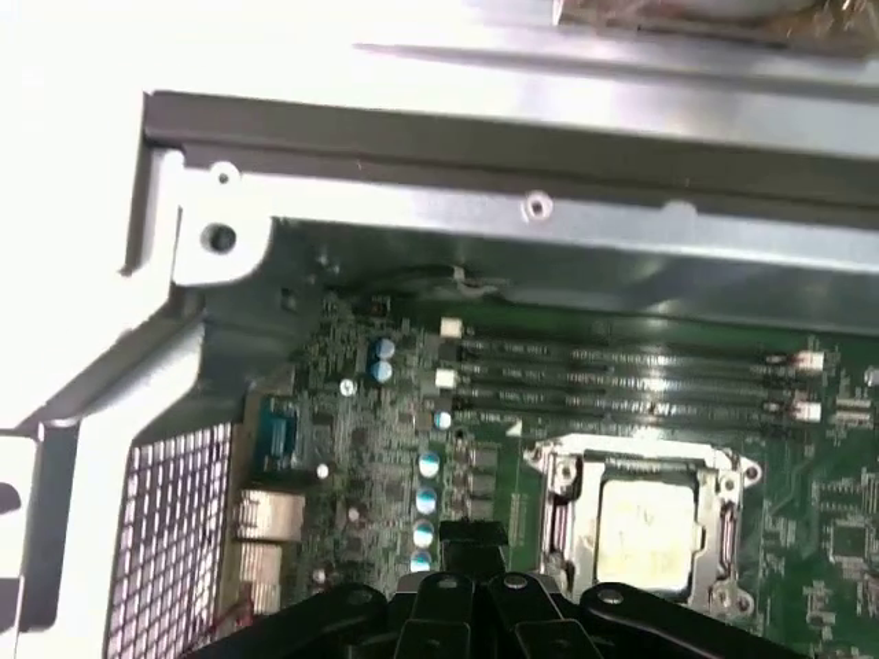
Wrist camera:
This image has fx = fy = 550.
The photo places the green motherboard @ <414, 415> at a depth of 235 millimeters.
